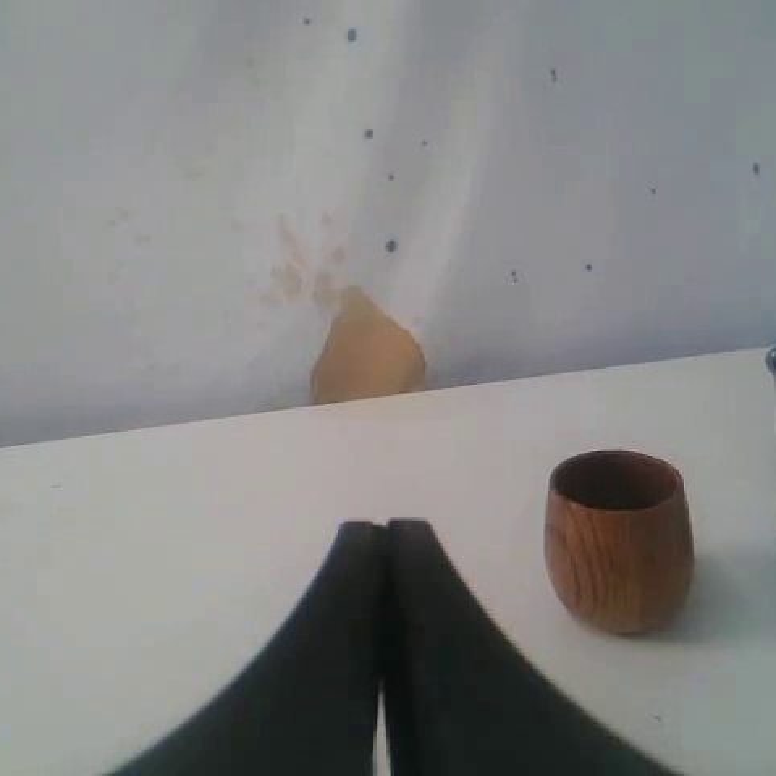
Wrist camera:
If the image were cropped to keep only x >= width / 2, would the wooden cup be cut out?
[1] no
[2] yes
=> 1
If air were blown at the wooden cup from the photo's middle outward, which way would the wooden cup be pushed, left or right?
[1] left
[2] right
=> 2
